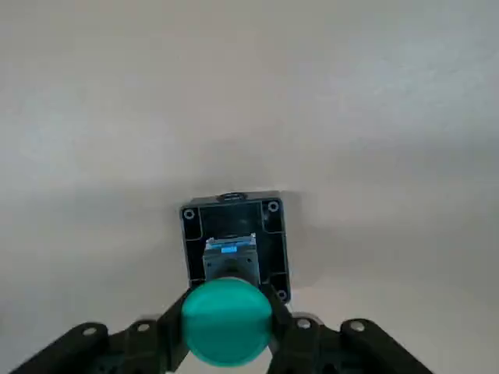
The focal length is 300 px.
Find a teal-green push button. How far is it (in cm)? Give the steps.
Location: (226, 313)
Endpoints: (182, 322), (270, 322)
Size in pixels = 270 − 182 = 88 px
Actual size ≈ 3.7 cm
Depth = focal length × actual size / size in pixels = 300 × 3.7 / 88 = 12.6 cm
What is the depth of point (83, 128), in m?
0.24
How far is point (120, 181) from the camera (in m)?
0.24
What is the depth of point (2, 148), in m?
0.24
